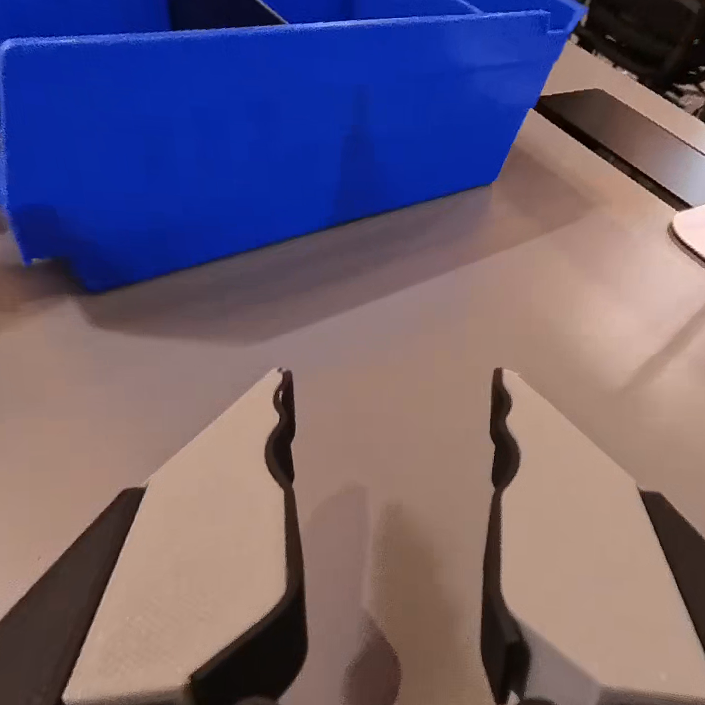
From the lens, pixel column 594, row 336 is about 28.1 cm away.
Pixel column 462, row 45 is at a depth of 26.7 cm.
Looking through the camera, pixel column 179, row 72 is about 20.3 cm away.
